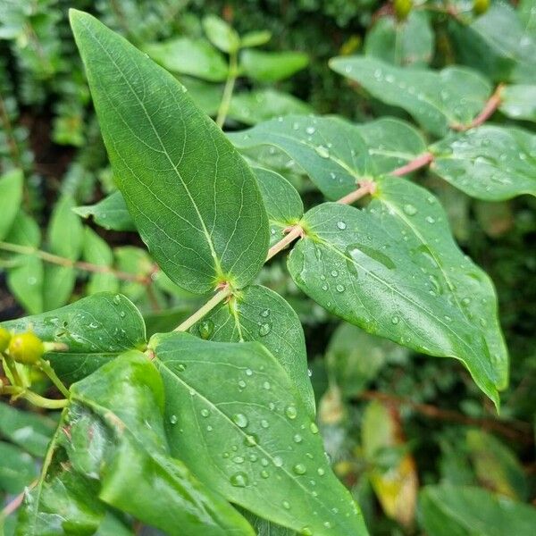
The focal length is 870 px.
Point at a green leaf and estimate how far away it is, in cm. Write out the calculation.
Pixel: (172, 166)
Edges: (73, 11), (242, 284)
Size in the image = √((242 - 73)² + (284 - 11)²) = 321 px
Real size ≈ 7.6 cm
Distance = focal length · real size / size in the image = 870 · 7.6 / 321 = 20.6 cm
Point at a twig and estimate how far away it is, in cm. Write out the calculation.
Pixel: (453, 416)
Edges: (360, 393), (531, 438)
Size in the image = √((531 - 360)² + (438 - 393)²) = 177 px
Real size ≈ 8.2 cm
Distance = focal length · real size / size in the image = 870 · 8.2 / 177 = 40.3 cm
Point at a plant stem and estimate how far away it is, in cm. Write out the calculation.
Pixel: (228, 88)
Edges: (220, 128), (236, 51)
Size in the image = √((236 - 220)² + (128 - 51)²) = 79 px
Real size ≈ 3.1 cm
Distance = focal length · real size / size in the image = 870 · 3.1 / 79 = 34.1 cm
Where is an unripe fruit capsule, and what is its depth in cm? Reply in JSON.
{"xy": [26, 347], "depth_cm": 18.6}
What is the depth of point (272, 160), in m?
0.271
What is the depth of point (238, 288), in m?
0.216
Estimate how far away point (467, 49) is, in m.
0.341
